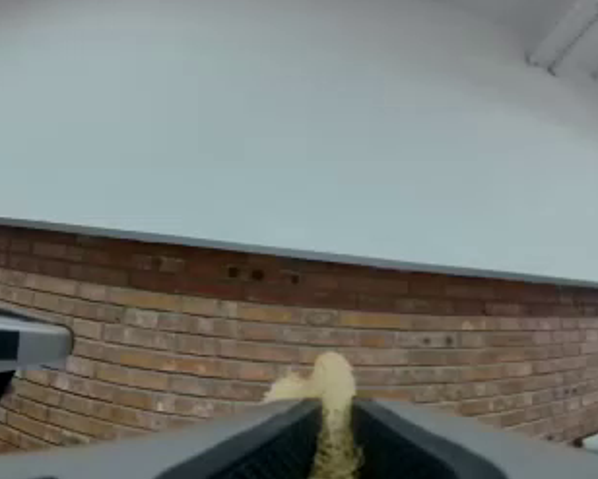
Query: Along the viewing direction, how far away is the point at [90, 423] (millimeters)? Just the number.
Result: 709
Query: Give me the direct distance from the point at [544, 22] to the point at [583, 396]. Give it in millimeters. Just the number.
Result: 2205
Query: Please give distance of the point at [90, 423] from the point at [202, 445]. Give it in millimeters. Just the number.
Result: 1011
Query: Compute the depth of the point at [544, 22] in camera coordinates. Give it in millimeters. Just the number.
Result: 1253
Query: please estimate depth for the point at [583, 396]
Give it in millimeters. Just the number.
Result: 819
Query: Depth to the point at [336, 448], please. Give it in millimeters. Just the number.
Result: 99
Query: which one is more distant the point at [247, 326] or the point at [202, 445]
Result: point at [247, 326]
